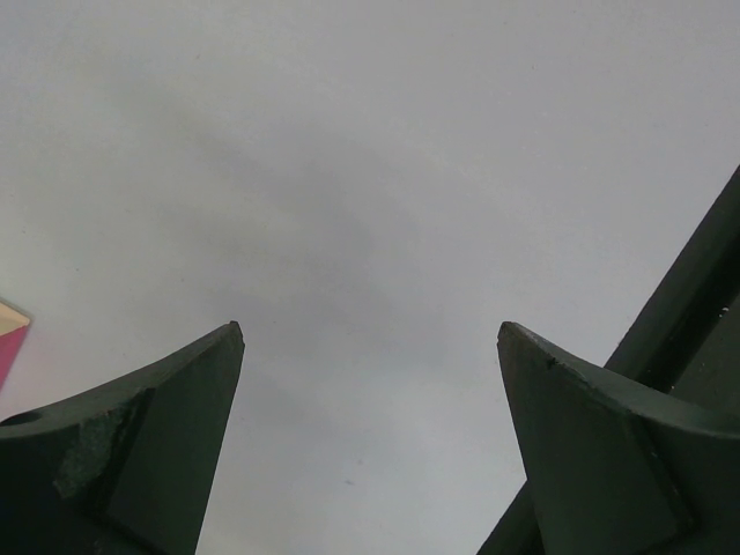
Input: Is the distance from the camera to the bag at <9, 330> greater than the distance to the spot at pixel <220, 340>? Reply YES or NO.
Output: YES.
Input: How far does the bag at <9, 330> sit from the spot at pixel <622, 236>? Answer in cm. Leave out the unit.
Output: 36.5
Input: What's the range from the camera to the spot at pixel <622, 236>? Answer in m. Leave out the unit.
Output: 0.269
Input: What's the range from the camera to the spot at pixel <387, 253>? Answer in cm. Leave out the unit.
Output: 27.1
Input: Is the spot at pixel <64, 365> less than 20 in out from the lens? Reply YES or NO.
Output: YES.
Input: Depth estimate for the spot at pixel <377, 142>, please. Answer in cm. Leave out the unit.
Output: 26.4
